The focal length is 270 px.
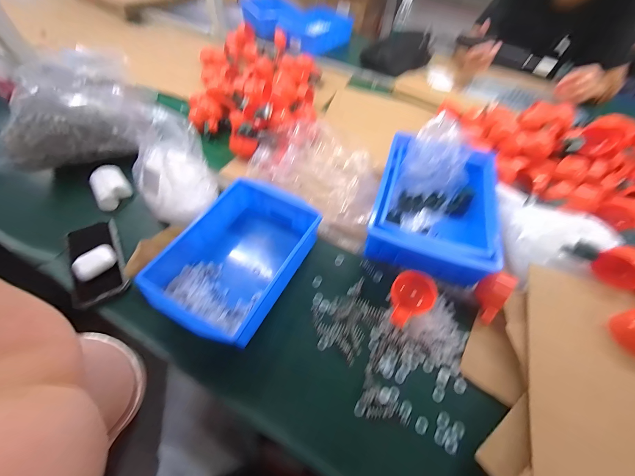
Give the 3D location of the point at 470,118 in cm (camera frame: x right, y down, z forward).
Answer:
(39.2, -30.6, 68.4)

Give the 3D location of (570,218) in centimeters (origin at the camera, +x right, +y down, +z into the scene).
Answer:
(46.7, -3.6, 49.2)

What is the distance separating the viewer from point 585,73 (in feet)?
2.286

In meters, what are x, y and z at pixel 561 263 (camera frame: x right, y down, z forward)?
(0.415, 0.043, 0.454)

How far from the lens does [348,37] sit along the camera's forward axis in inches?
39.89

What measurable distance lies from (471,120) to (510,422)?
65.5 centimetres

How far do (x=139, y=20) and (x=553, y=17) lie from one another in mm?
1494

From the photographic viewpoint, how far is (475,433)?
34.1 cm

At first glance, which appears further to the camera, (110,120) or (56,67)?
(56,67)

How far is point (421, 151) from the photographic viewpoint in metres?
0.484

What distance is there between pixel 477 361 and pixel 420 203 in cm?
28.9

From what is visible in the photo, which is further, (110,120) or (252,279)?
(110,120)

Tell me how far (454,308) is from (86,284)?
1.894ft

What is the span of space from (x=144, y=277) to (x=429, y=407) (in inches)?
16.88

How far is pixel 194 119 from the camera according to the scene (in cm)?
65.3

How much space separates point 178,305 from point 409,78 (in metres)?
0.896

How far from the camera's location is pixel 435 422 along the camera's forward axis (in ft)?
1.151

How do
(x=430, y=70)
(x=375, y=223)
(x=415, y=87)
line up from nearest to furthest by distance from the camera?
(x=375, y=223)
(x=415, y=87)
(x=430, y=70)

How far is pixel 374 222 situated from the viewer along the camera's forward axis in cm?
42.8

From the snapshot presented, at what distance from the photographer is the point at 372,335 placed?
40.4 centimetres

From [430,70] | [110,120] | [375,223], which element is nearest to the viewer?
[375,223]

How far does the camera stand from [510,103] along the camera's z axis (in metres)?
0.771

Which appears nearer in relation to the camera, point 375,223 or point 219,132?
point 375,223
